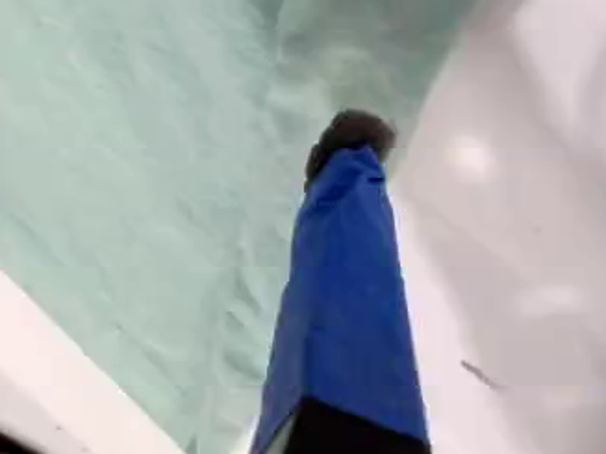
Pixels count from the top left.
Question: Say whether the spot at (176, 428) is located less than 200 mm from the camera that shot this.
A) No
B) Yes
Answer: A

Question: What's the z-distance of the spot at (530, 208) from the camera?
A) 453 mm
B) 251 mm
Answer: B

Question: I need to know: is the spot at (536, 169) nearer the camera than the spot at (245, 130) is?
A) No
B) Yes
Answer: B

